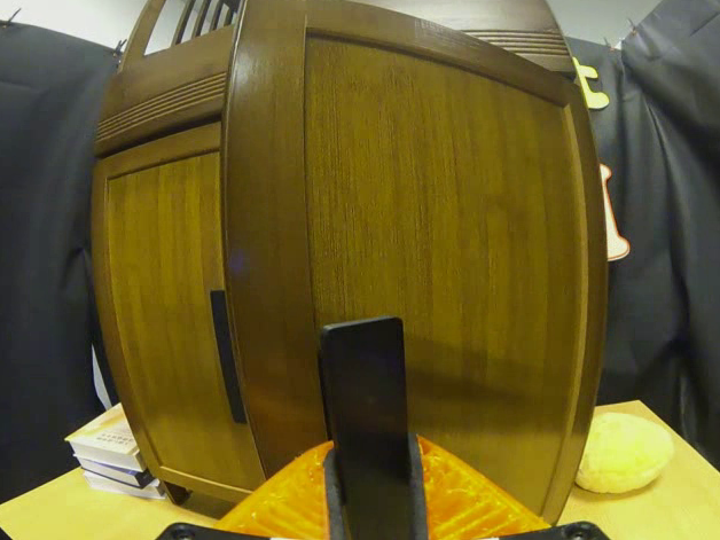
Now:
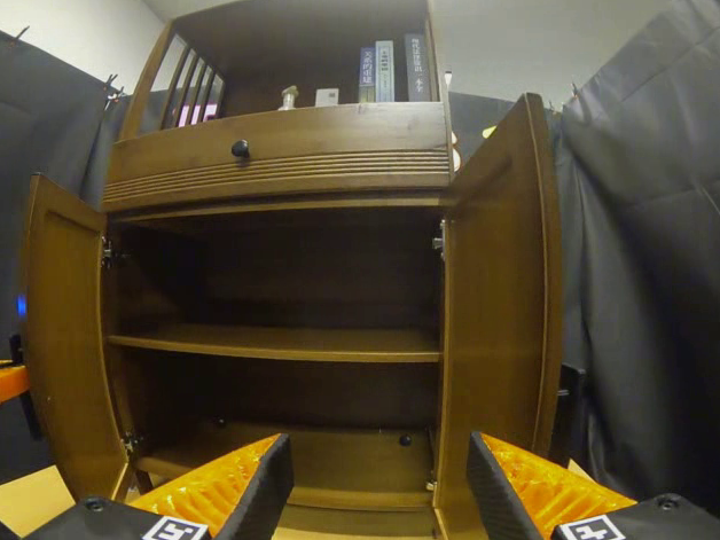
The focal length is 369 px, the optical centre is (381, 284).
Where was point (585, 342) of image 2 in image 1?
[678, 292]
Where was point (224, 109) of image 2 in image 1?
hidden
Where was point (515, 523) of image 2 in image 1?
on the gripper
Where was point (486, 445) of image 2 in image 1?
on the gripper
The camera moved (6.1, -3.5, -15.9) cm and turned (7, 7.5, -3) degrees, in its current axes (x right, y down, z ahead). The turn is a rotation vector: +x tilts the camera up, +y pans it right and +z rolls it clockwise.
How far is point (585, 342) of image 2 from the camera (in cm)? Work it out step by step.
Match in image 1: (678, 292)
Lens distortion: too large to triangulate
Depth by eye ~ 107.9 cm
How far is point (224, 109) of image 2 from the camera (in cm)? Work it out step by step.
Match in image 1: hidden, so can't triangulate
Depth by eye ~ 84.9 cm
